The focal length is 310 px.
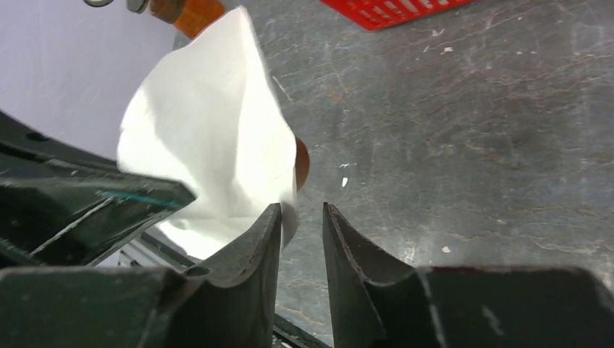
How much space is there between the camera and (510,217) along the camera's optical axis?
0.272 m

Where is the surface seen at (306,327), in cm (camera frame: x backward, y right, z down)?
(-39.2, 0.1, 19.3)

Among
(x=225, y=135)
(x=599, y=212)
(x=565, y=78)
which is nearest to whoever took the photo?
(x=225, y=135)

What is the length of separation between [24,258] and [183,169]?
0.085 m

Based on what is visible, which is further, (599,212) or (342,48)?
(342,48)

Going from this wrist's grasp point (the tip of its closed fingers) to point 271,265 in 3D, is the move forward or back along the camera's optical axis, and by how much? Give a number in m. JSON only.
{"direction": "back", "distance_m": 0.044}

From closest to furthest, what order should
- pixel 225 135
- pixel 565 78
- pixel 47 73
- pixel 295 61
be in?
pixel 225 135 < pixel 565 78 < pixel 295 61 < pixel 47 73

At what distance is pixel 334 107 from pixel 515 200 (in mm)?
226

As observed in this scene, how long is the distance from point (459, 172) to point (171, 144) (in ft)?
0.859

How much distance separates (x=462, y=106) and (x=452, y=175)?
69 millimetres

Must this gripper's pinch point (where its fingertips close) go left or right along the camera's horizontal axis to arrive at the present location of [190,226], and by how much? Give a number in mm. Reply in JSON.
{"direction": "left", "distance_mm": 58}

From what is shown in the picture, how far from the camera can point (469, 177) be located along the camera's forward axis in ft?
0.971

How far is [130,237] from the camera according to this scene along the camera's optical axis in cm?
16.7

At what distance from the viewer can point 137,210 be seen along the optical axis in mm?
159

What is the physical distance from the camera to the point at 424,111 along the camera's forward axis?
1.081 ft

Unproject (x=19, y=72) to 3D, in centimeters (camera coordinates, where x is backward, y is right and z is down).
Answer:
(-55.8, -51.6, -18.5)

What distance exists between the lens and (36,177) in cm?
14.0

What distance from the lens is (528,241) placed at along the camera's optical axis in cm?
26.2

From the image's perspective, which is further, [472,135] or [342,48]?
[342,48]

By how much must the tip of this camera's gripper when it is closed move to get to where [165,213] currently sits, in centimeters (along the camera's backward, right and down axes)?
(-1.2, -7.1, 0.3)

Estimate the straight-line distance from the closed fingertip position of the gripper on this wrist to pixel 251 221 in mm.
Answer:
30

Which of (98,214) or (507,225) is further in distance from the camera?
(507,225)

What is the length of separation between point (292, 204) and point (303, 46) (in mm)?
359

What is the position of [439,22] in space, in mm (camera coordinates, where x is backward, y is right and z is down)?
(-330, 143, -162)

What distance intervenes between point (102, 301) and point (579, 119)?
0.332 meters

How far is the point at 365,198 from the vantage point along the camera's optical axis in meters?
0.362

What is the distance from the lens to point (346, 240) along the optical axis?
0.317ft
